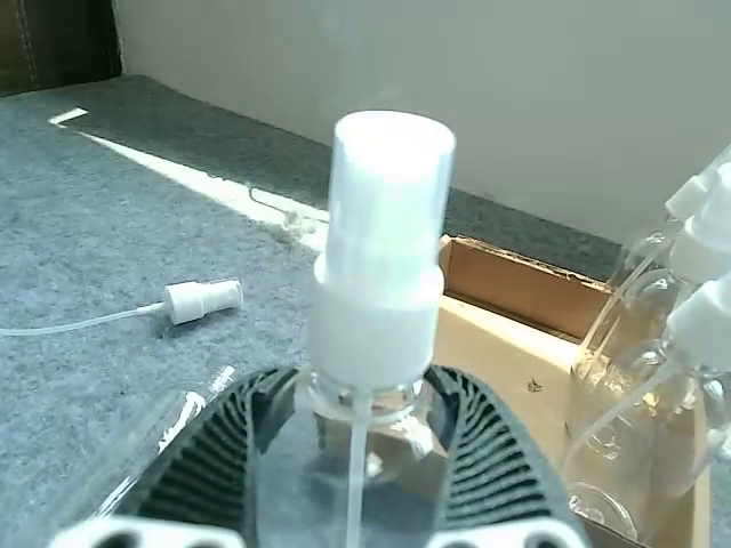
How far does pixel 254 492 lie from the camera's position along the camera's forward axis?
0.287ft

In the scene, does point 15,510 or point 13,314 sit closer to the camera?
point 15,510

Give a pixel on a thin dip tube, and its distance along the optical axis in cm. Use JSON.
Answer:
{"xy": [103, 320], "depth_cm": 29.8}

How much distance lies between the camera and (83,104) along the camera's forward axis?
0.578 meters

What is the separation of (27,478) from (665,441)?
0.251 meters

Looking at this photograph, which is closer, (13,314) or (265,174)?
(13,314)

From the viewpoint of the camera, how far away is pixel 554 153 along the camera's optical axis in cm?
42.6

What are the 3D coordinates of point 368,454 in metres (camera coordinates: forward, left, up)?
(0.099, 0.002, -0.035)

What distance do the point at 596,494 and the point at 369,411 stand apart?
7.27 inches

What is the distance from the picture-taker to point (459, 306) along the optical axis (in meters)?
0.336

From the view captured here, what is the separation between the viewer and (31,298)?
1.009ft

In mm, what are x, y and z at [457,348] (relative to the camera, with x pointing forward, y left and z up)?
(303, -46, -44)

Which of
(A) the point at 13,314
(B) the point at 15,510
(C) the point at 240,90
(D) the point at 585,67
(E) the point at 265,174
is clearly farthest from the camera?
(C) the point at 240,90

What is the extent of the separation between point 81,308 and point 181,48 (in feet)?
1.378

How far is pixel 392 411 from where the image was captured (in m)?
0.098

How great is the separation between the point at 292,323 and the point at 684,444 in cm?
20.8

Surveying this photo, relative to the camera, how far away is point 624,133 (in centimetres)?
39.1

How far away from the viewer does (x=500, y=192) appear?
467 millimetres
